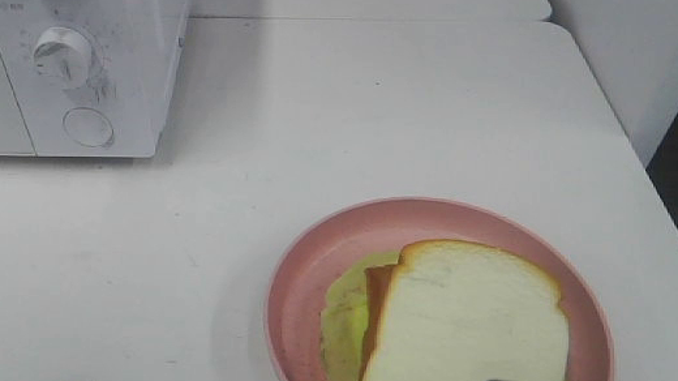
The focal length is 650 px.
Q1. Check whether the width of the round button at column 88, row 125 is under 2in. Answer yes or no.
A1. Yes

